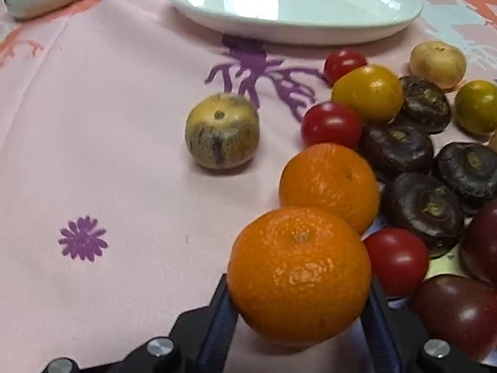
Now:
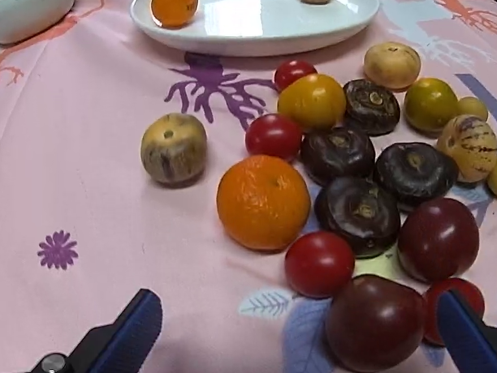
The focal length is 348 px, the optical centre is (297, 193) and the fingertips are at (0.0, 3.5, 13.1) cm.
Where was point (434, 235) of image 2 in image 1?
out of view
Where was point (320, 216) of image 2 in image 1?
[386, 213]
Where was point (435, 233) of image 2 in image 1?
out of view
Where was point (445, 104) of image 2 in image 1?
out of view
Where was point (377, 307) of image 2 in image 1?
[460, 309]
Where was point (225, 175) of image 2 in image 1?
[289, 164]
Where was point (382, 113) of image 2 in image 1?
[436, 111]
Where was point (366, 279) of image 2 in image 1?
[448, 279]
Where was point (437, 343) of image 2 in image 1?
out of view
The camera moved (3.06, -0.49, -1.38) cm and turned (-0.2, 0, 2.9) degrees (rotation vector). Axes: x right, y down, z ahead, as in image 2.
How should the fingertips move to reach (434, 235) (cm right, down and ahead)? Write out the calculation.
Match in image 1: out of view, so can't triangulate
Estimated depth ≈ 14.4 cm
Right of the camera ≈ 6.0 cm
Down from the camera ≈ 1.9 cm
Offset = (right, down, depth) - fingertips = (6.0, 1.9, 14.4) - (0.0, 3.5, 13.1) = (6.0, -1.6, 1.3) cm
Is that point where the fingertips would close? no
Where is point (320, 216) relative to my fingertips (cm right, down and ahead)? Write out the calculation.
Match in image 1: (386, 213)
Lens distortion: small
Without the rotation = (386, 213) rotated by (0.2, 0, -2.9) degrees = (387, 207)
Parallax in x = 387 - 320 = 67 px
Pixels from centre = 387 - 297 = 90 px
Depth = (focal length * move right - pixels from centre * move ahead) / parallax = (348 * 3.06 - 90 * (-1.38)) / 67 = (1064.88 - (-124.2)) / 67 = 1189.08 / 67 = 17.7 cm
Right of the camera = (x - centre x) * depth / focal length = (320 - 297) * 17.7 / 348 = 1.2 cm
Down from the camera = (y - centre y) * depth / focal length = (216 - 193) * 17.7 / 348 = 1.2 cm
Offset = (right, down, depth) - fingertips = (1.2, 1.2, 17.7) - (0.0, 3.5, 13.1) = (1.2, -2.3, 4.6) cm
Is that point where the fingertips would close? no
